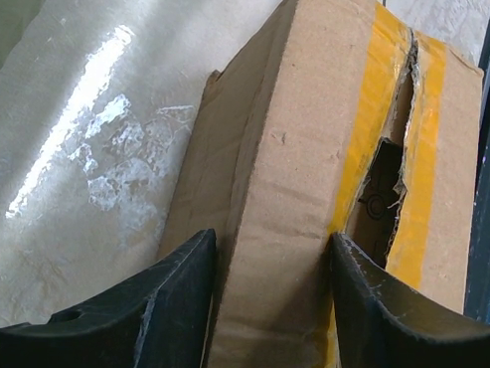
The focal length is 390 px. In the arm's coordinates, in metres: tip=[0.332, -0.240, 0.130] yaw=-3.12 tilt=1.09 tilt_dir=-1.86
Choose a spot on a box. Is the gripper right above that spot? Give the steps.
Box: at (337, 125)
Going straight down, the gripper lands at: (272, 240)
Gap right in the image ≈ 0.016 m
Gap up in the image ≈ 0.043 m
Image right, in the arm's axes = (cos(yaw), sin(yaw)) = (cos(-3.12), sin(-3.12)) = (-1.000, -0.022)
Image up, in the arm's axes = (-sin(yaw), cos(yaw)) = (0.022, -1.000)
Move = gap right * image right + gap up * image up = 0.016 * (-1.000, -0.022) + 0.043 * (0.022, -1.000) = (-0.015, -0.043) m
Goal = tip + move = (0.332, -0.240) + (-0.015, -0.043) = (0.317, -0.283) m
Distance to move = sqrt((-0.015)^2 + (-0.043)^2) = 0.046 m
Lined up (within 0.02 m)? 0.046 >= 0.02, so no
